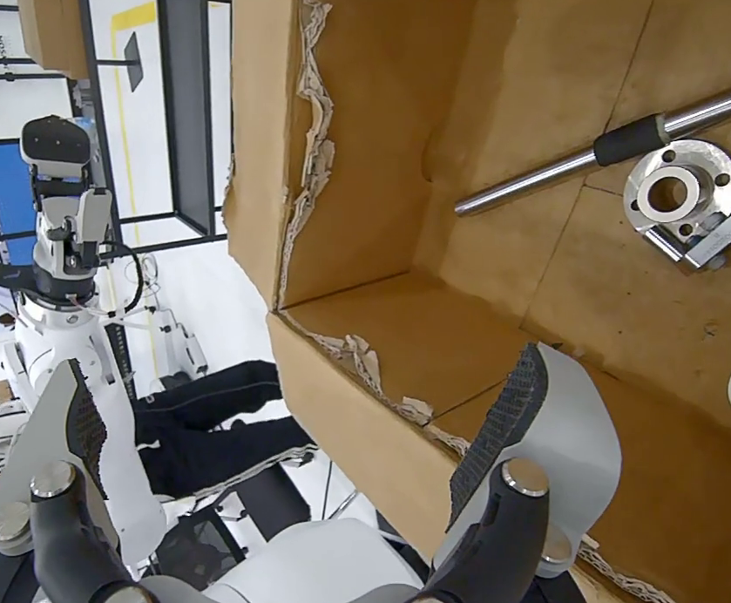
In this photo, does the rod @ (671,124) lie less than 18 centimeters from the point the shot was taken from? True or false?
False
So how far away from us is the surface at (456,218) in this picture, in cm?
I'd say 37.2 centimeters.
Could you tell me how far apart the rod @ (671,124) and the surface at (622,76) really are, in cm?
I get 4.5 centimeters.
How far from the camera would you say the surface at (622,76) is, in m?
Roughly 0.267 meters from the viewpoint.
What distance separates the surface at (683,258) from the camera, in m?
The surface at (683,258) sits about 0.254 meters away.
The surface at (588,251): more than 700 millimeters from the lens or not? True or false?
False
